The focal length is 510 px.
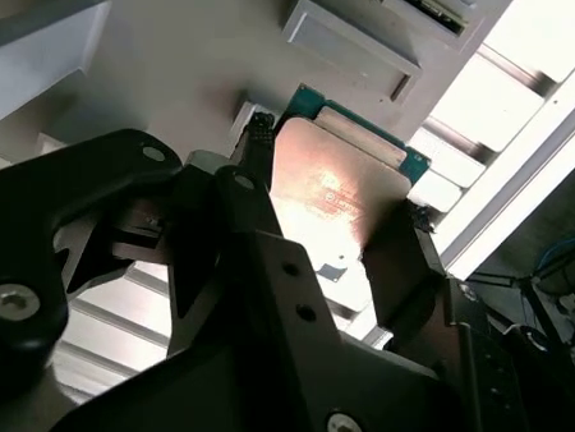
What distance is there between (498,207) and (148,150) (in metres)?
0.204

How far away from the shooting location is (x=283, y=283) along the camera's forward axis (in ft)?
0.269

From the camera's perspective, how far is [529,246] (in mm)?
1271

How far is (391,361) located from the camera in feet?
0.285

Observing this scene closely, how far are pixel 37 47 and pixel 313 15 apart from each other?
9.9cm

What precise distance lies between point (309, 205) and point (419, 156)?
1.36 inches

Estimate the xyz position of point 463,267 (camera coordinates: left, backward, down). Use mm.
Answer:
(-97, -278, 29)

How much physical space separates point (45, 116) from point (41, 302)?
0.653 feet

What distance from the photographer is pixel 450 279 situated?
12.0 centimetres

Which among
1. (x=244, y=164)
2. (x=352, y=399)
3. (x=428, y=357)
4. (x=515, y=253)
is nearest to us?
(x=352, y=399)

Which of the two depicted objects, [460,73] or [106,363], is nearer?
[460,73]

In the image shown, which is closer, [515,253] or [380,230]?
[380,230]

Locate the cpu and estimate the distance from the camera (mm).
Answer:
(329,191), 149 mm

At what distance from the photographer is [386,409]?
2.98 inches

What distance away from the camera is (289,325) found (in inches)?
2.92

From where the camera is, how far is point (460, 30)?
0.607ft

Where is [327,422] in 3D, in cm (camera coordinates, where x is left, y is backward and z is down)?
(-0.5, -6.3, 2.6)

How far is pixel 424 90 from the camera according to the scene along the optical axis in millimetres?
220
